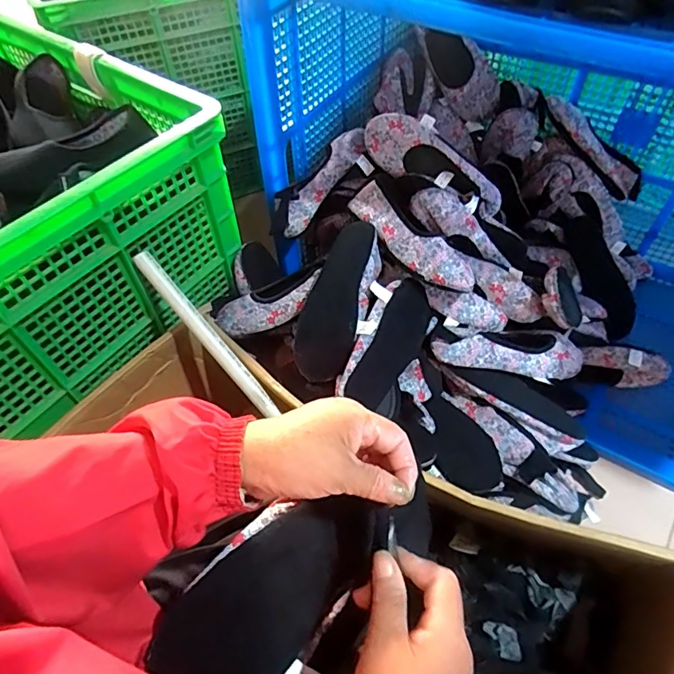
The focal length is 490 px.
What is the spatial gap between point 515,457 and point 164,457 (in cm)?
58.2

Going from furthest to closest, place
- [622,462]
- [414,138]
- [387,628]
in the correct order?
1. [622,462]
2. [414,138]
3. [387,628]

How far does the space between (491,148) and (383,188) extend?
0.36 m

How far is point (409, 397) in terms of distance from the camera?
2.367 ft

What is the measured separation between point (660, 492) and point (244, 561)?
80.7cm

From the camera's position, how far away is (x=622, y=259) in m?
1.08

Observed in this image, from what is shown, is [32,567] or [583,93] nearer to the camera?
[32,567]

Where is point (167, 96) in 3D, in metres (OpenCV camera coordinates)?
(-0.244, -0.346, 0.705)

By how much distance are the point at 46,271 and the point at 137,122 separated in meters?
0.30

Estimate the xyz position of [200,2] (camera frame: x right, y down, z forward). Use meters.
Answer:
(-0.282, -0.687, 1.009)

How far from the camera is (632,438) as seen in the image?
899 millimetres

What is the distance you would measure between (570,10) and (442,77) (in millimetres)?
498

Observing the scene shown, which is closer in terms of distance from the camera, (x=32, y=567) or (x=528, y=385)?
(x=32, y=567)

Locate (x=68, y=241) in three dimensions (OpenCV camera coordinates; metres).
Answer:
(-0.316, -0.112, 0.577)

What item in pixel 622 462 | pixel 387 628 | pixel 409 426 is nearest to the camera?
pixel 387 628

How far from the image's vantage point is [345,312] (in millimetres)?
709

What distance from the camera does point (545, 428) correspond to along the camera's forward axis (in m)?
0.75

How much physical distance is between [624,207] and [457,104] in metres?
0.44

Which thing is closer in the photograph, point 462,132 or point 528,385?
point 528,385

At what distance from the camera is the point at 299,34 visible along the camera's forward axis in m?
0.74

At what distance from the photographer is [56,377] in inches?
25.76

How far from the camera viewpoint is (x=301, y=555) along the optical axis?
1.243 ft

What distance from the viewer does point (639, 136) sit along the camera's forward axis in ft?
3.22
